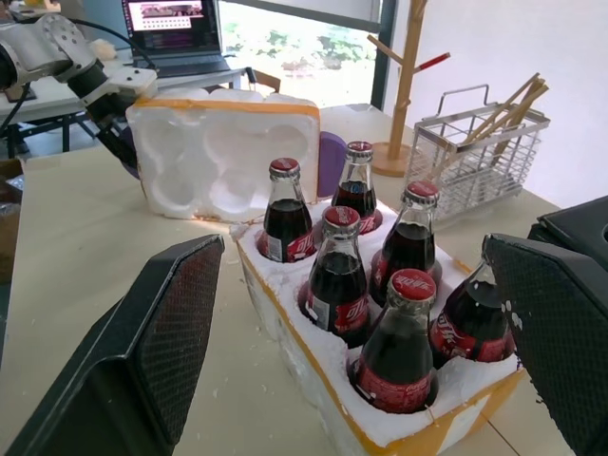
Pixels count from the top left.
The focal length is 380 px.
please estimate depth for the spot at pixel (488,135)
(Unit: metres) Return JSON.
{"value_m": 0.500}
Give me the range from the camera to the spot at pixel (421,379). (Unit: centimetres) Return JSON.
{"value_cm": 23.6}
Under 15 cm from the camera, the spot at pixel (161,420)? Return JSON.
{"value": true}
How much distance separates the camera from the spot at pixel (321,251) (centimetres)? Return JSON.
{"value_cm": 28.8}
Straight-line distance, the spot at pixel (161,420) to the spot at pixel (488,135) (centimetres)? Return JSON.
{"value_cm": 54.1}
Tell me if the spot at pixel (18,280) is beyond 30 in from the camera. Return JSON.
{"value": false}
